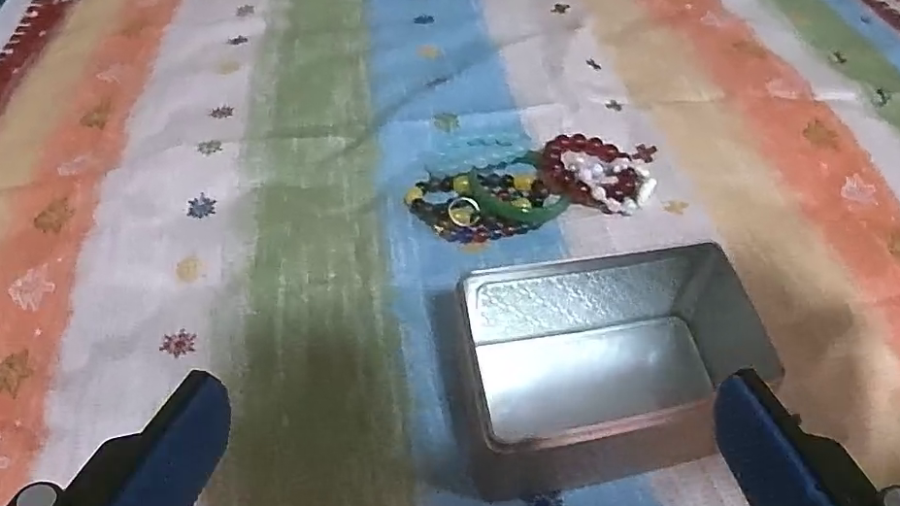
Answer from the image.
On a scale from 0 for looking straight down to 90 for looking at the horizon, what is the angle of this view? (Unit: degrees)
39
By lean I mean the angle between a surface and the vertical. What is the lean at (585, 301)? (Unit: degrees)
5
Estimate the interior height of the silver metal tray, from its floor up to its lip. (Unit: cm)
5.9
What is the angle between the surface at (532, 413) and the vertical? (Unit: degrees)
88
